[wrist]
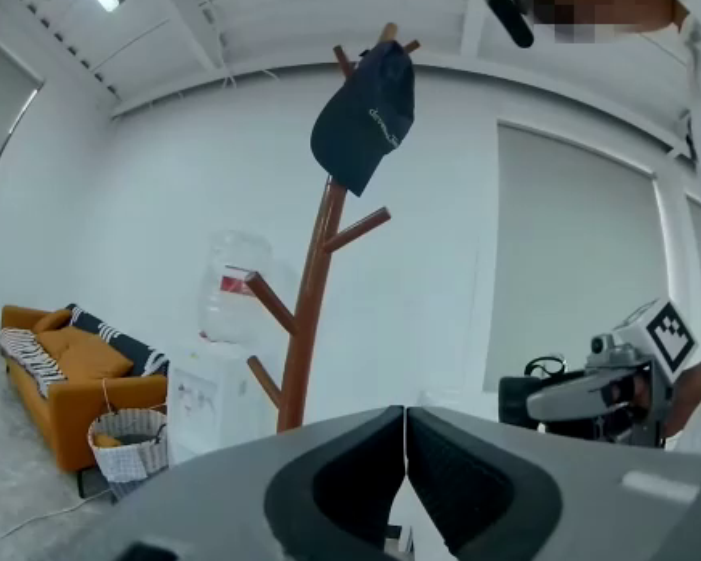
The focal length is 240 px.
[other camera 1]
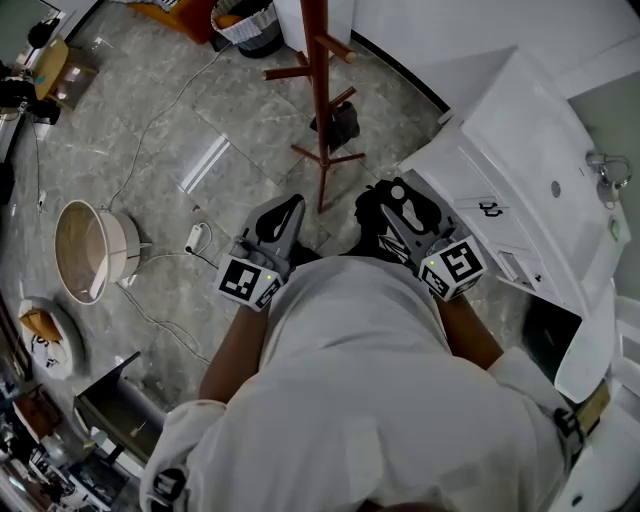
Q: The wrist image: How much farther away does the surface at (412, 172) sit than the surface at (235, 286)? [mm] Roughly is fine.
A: 259 mm.
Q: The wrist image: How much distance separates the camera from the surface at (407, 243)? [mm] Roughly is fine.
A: 1125 mm.
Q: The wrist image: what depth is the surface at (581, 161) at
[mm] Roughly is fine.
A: 1169 mm.
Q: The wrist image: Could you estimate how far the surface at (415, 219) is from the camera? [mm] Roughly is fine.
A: 1147 mm.
